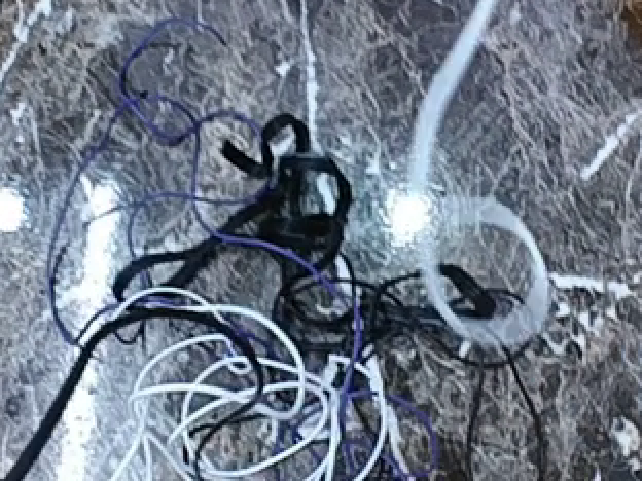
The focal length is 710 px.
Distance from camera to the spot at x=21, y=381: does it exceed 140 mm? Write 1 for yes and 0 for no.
1

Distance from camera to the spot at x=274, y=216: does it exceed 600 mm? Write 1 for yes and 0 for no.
0

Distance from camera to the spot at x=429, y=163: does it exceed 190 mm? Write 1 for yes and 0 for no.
1

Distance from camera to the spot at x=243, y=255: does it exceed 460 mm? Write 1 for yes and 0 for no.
0

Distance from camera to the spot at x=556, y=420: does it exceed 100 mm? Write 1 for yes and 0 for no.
1

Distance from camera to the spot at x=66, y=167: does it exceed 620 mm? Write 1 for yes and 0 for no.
0

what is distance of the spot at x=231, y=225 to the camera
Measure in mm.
314

